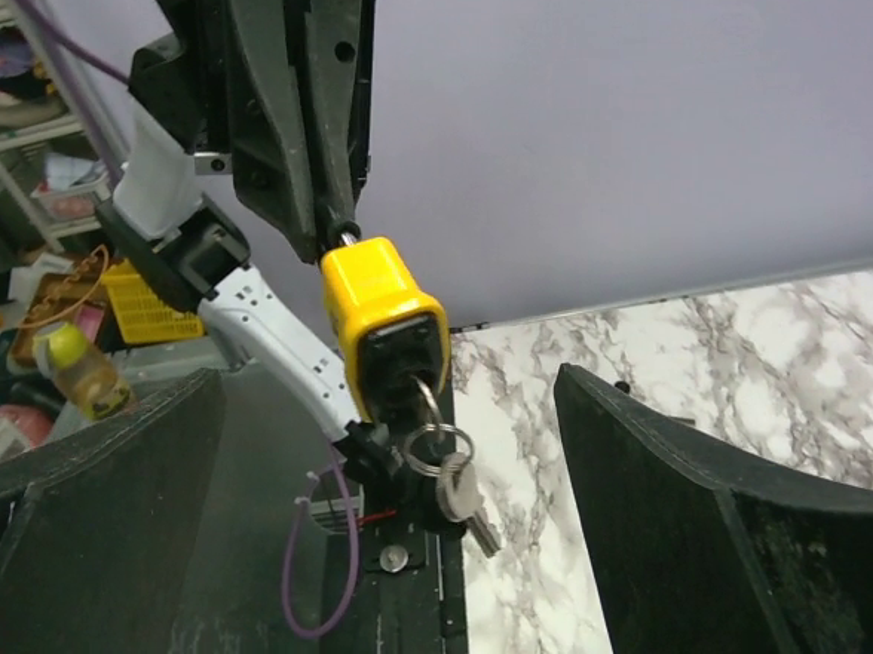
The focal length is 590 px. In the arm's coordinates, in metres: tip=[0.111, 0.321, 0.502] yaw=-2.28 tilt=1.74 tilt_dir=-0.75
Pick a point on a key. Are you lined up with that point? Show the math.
Key: pixel (458, 484)
Going straight down, the gripper lands at: (408, 434)
Error right in the image ≈ 0.010 m
Error up in the image ≈ -0.004 m
Image right, in the arm's axes = (cos(yaw), sin(yaw)) = (cos(-2.28), sin(-2.28)) = (-0.651, -0.759)
Image up, in the arm's axes = (-sin(yaw), cos(yaw)) = (0.759, -0.651)
Move = error right · image right + error up · image up = 0.010 · (-0.651, -0.759) + (-0.004) · (0.759, -0.651) = (-0.010, -0.005) m
Goal = tip + move = (0.111, 0.321) + (-0.010, -0.005) = (0.101, 0.316) m
Length of the move = √((-0.010)² + (-0.005)²) = 0.011 m
Lined up (within 0.02 m)? 0.011 < 0.02, so yes
